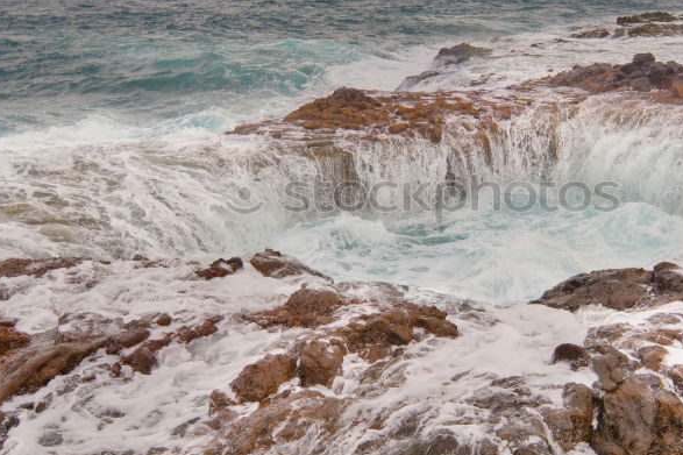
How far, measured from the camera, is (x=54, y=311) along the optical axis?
7976mm

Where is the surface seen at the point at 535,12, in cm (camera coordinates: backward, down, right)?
(-4639, -1890, 1702)

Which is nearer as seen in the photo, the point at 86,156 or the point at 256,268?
the point at 256,268

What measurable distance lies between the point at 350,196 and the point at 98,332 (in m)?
7.17

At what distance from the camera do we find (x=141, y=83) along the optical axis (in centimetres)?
2665

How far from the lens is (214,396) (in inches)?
238

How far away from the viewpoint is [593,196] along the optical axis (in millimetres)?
12992

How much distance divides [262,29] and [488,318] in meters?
36.1

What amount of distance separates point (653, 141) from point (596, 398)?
1019 centimetres

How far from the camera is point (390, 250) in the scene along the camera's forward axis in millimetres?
11487

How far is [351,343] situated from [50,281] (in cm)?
466

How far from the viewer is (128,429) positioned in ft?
19.3

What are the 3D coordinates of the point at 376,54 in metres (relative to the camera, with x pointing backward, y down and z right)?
(-31.64, -9.94, 2.07)

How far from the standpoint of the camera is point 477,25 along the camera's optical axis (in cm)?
3941

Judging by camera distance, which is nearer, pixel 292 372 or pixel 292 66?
pixel 292 372

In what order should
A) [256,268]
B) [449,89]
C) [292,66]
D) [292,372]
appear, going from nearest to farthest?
[292,372] < [256,268] < [449,89] < [292,66]

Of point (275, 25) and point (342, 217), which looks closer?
point (342, 217)

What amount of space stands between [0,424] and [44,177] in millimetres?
7706

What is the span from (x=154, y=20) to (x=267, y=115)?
2843 cm

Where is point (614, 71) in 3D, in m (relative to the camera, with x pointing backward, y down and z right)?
(-16.87, -5.05, 8.84)

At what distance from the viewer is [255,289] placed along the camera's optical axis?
835 centimetres

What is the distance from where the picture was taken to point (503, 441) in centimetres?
474

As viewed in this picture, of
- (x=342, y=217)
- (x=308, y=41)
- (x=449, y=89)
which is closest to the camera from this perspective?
(x=342, y=217)
